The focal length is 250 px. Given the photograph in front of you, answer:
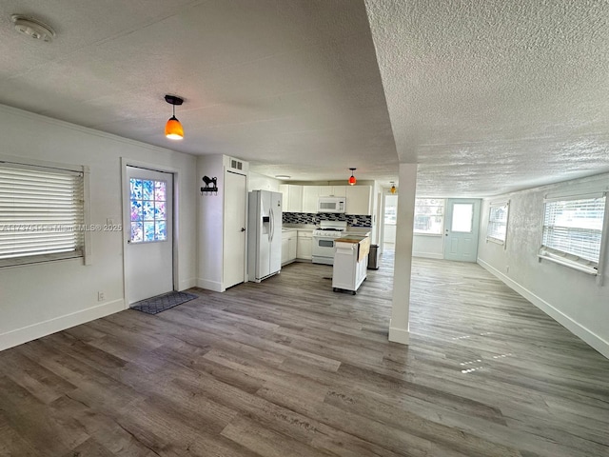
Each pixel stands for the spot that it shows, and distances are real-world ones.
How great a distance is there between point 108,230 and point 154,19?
2991 mm

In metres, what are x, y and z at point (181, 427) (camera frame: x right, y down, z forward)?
(-0.84, 1.37, 1.71)

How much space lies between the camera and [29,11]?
1.21 m

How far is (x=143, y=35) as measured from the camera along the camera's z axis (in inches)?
52.9

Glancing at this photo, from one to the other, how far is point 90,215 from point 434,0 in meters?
3.91

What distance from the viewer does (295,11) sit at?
44.9 inches

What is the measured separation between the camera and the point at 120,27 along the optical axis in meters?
1.29

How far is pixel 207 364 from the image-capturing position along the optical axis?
2.40m

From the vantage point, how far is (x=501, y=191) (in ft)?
19.2

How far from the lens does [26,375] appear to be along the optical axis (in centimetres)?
215

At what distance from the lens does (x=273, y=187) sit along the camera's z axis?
277 inches

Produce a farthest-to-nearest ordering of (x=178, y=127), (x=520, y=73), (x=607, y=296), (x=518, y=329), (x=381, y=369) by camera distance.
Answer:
(x=518, y=329) → (x=607, y=296) → (x=381, y=369) → (x=178, y=127) → (x=520, y=73)

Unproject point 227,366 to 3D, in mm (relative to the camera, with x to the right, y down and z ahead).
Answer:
(-730, 1310, 2375)

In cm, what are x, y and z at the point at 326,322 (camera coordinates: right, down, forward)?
(30, 126, 336)

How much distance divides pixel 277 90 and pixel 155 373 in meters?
2.63

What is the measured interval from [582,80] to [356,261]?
11.9ft

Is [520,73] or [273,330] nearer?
[520,73]

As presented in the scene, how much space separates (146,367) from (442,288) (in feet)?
16.8

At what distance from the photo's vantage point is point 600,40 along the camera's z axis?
0.81m

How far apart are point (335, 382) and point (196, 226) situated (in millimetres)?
3544

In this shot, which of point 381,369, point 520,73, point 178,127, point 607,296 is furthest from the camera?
point 607,296

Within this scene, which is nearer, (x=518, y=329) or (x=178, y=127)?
(x=178, y=127)

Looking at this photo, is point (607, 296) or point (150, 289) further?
point (150, 289)
